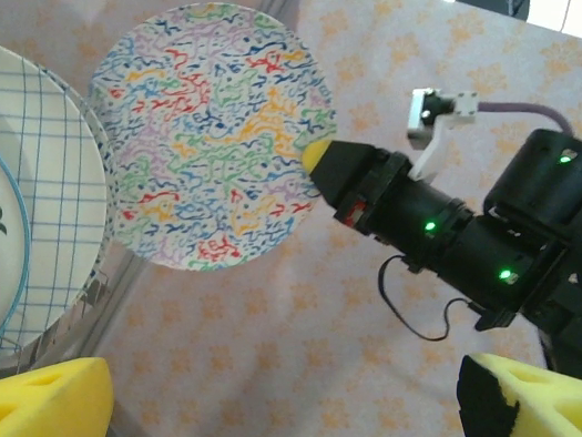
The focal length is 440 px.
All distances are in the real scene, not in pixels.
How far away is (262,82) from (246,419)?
0.589 meters

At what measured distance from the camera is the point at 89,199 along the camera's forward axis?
32.8 cm

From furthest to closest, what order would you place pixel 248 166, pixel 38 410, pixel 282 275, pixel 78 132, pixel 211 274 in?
pixel 211 274, pixel 282 275, pixel 248 166, pixel 78 132, pixel 38 410

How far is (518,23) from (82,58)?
622 mm

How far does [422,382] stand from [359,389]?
0.097m

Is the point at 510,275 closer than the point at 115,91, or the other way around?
the point at 510,275

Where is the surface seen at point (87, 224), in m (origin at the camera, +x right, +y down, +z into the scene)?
(-0.155, 0.005, 0.326)

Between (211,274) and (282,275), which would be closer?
(282,275)

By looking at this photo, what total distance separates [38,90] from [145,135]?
10.3 centimetres

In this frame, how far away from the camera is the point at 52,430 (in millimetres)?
73

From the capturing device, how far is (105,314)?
0.878m

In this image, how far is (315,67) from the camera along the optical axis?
1.275 ft

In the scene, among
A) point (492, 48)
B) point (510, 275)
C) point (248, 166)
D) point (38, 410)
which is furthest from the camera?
point (492, 48)

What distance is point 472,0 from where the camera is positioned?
2837mm

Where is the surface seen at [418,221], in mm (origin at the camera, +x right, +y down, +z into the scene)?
(93, 2, 320)

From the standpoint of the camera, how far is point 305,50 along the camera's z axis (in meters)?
0.391

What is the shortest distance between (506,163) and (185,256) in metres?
0.471

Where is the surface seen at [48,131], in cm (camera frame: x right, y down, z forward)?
(-18.6, -6.7, 32.6)

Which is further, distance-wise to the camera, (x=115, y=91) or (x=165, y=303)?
(x=165, y=303)

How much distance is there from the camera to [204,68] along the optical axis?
40.5 cm

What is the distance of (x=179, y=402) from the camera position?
0.811 m

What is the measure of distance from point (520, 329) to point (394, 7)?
1.748 ft

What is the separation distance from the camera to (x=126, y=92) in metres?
0.409
